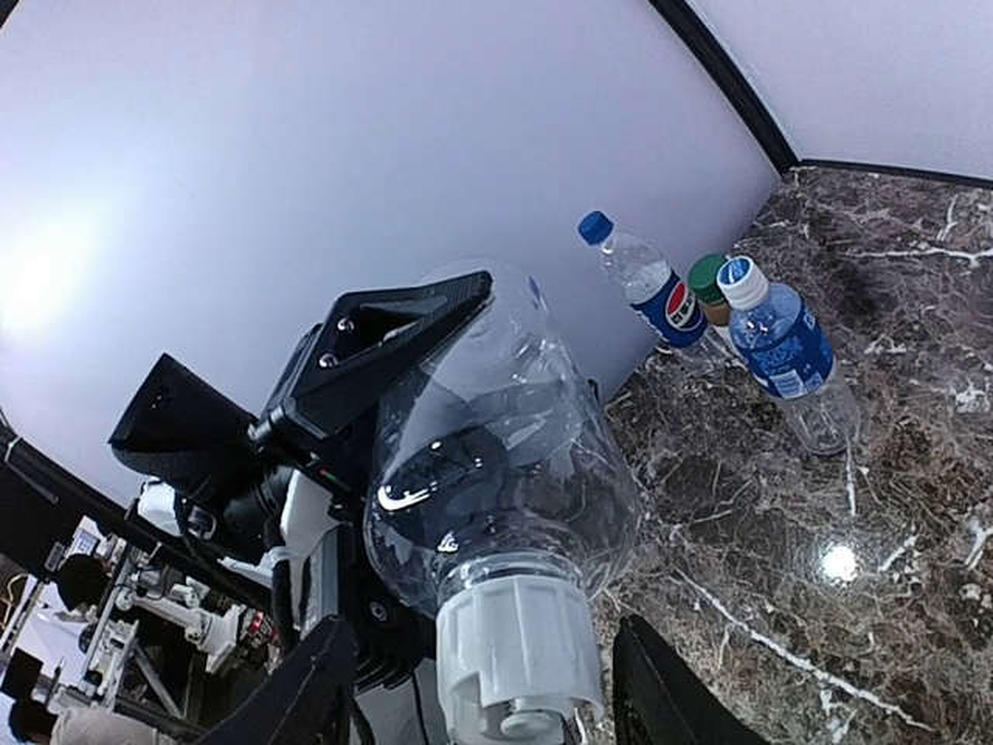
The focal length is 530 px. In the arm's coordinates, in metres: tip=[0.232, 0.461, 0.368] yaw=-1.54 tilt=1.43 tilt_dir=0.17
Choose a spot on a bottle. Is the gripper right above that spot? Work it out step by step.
Bottle: pixel (778, 334)
Where the gripper would land: (855, 740)
Offset right in the picture ≈ 0.087 m (as if seen from straight overhead; perspective puts the point's pixel left of the landing spot)
Offset up in the picture ≈ 0.232 m
Picture right, in the arm's axes = (cos(yaw), sin(yaw)) = (cos(-1.54), sin(-1.54)) = (0.031, -1.000)
Picture up, in the arm's axes = (-sin(yaw), cos(yaw)) = (1.000, 0.031)
Move = offset right × picture right + offset up × picture up = 0.087 × (0.031, -1.000) + 0.232 × (1.000, 0.031) = (0.235, -0.080) m
New position = tip + move = (0.232, 0.461) + (0.235, -0.080) = (0.467, 0.381) m
Length of the move = √(0.235² + (-0.080)²) = 0.248 m
Lined up (within 0.02 m)? 0.248 ≥ 0.02, so no
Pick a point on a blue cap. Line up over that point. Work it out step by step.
Blue cap: pixel (595, 228)
Where the gripper would land: (855, 740)
Offset right in the picture ≈ 0.018 m (as if seen from straight overhead; perspective puts the point's pixel left of the landing spot)
Offset up in the picture ≈ 0.417 m
Picture right, in the arm's axes = (cos(yaw), sin(yaw)) = (cos(-1.54), sin(-1.54)) = (0.031, -1.000)
Picture up, in the arm's axes = (-sin(yaw), cos(yaw)) = (1.000, 0.031)
Move = offset right × picture right + offset up × picture up = 0.018 × (0.031, -1.000) + 0.417 × (1.000, 0.031) = (0.418, -0.005) m
New position = tip + move = (0.232, 0.461) + (0.418, -0.005) = (0.650, 0.456) m
Length of the move = √(0.418² + (-0.005)²) = 0.418 m
Lined up before moving (within 0.02 m)? 0.418 ≥ 0.02, so no
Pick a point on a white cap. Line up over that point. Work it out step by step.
White cap: pixel (742, 283)
Where the gripper would land: (855, 740)
Offset right in the picture ≈ 0.088 m (as if seen from straight overhead; perspective puts the point's pixel left of the landing spot)
Offset up in the picture ≈ 0.245 m
Picture right, in the arm's axes = (cos(yaw), sin(yaw)) = (cos(-1.54), sin(-1.54)) = (0.031, -1.000)
Picture up, in the arm's axes = (-sin(yaw), cos(yaw)) = (1.000, 0.031)
Move = offset right × picture right + offset up × picture up = 0.088 × (0.031, -1.000) + 0.245 × (1.000, 0.031) = (0.248, -0.080) m
New position = tip + move = (0.232, 0.461) + (0.248, -0.080) = (0.480, 0.381) m
Length of the move = √(0.248² + (-0.080)²) = 0.261 m
Lined up before moving (within 0.02 m)? 0.261 ≥ 0.02, so no
